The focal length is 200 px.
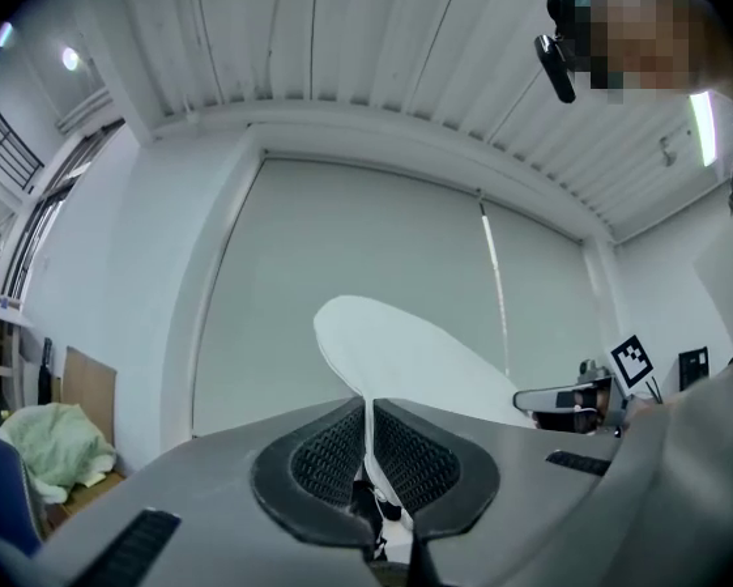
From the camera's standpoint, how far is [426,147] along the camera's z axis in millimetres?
1209

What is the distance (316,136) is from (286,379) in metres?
1.536

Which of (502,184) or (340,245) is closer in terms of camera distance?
(340,245)

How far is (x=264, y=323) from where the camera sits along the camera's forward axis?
87.2 centimetres

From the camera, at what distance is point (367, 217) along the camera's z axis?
1156 mm

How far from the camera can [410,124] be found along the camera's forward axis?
1.136 metres

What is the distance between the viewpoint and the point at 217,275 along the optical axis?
89.8cm

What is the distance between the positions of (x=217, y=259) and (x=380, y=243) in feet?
2.989

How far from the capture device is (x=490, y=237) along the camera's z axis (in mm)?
1304

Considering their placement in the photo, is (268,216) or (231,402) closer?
(231,402)

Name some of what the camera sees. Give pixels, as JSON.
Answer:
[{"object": "thin cushion", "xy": [412, 362]}]

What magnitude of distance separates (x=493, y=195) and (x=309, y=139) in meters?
1.535

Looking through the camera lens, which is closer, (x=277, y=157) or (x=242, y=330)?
(x=242, y=330)

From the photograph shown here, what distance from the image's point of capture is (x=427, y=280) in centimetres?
108.9

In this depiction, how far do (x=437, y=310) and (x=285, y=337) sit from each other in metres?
0.793

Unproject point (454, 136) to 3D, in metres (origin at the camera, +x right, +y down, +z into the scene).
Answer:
(0.655, -1.178, 1.194)

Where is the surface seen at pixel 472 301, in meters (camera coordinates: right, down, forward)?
(0.633, 0.044, 1.100)

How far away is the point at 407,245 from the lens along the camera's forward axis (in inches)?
44.85
